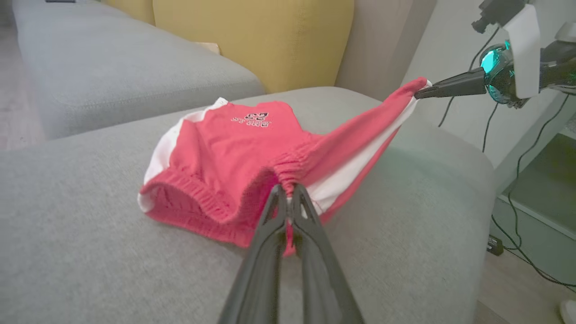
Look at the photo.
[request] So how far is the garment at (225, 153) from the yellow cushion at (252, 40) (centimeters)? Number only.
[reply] 67.0
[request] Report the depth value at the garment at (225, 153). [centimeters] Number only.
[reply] 25.6
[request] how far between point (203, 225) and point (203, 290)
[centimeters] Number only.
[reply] 5.1
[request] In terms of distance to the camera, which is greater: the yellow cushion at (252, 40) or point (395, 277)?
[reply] yellow cushion at (252, 40)
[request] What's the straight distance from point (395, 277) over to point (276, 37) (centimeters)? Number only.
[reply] 72.7
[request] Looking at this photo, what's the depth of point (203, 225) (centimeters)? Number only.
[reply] 18.7
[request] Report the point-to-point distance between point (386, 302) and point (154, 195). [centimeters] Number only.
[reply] 21.7
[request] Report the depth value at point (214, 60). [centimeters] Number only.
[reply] 71.1
